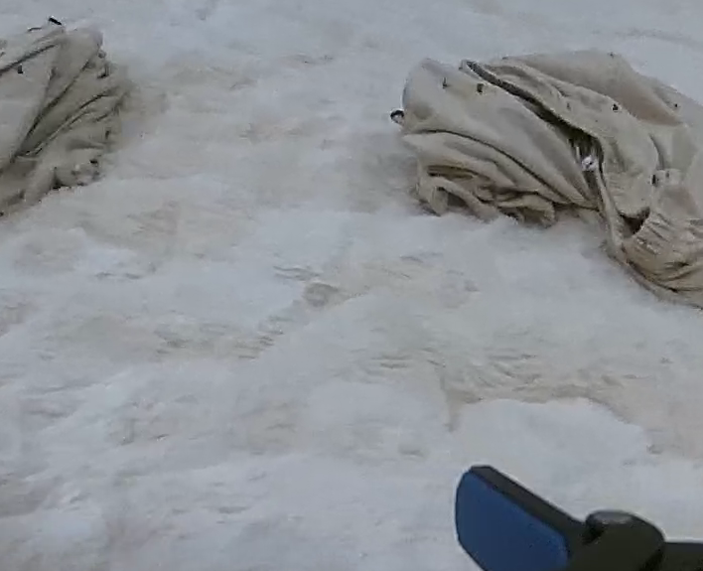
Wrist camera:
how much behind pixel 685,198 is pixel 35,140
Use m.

Close to 0.087 m.

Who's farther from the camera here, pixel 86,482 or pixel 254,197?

Pixel 254,197 sits farther back.

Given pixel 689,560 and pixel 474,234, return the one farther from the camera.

Pixel 474,234 is the more distant one.

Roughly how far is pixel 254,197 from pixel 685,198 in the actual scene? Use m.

Looks like 0.296 m.

